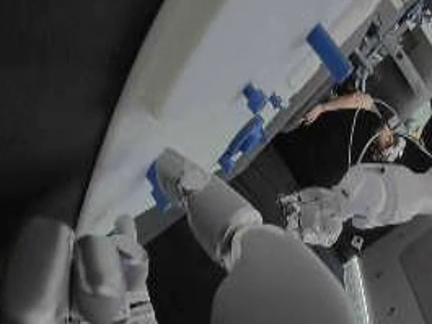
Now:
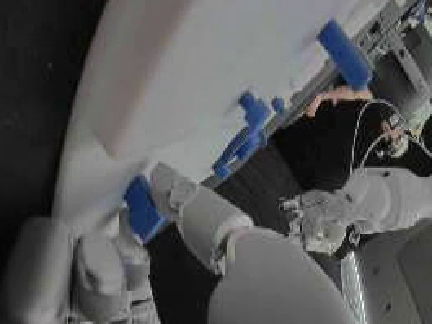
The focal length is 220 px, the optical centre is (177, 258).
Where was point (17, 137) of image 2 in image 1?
[85, 95]
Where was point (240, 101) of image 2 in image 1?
[243, 91]
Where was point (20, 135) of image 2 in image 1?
[87, 94]
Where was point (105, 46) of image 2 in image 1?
[157, 38]
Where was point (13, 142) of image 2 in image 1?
[82, 99]
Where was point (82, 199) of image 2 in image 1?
[116, 164]
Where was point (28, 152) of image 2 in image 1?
[89, 110]
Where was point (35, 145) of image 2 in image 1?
[94, 106]
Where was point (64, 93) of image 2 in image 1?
[122, 69]
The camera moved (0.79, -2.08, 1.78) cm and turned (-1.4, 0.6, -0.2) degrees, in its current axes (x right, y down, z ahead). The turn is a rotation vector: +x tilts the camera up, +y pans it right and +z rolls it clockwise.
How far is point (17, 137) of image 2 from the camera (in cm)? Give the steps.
In image 1: (85, 95)
Lens distortion: too large to triangulate
Depth by eye ~ 4.1 cm
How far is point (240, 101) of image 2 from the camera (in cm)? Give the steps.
In image 1: (243, 91)
Lens distortion: too large to triangulate
Depth by eye ~ 9.8 cm
